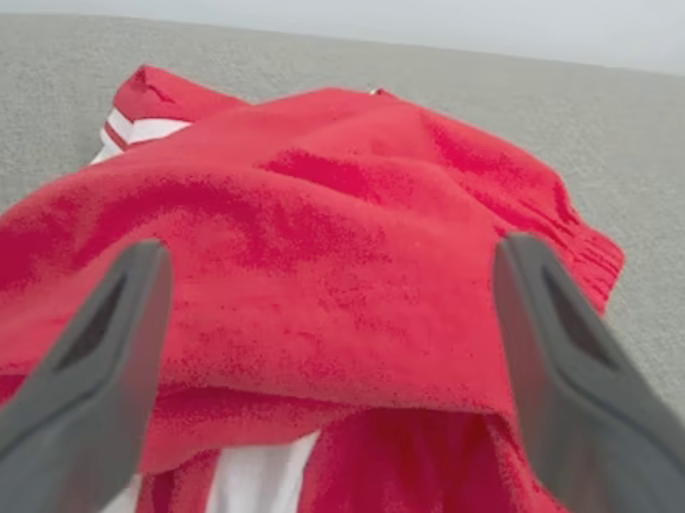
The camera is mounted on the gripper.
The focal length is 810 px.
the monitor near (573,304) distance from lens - monitor not found
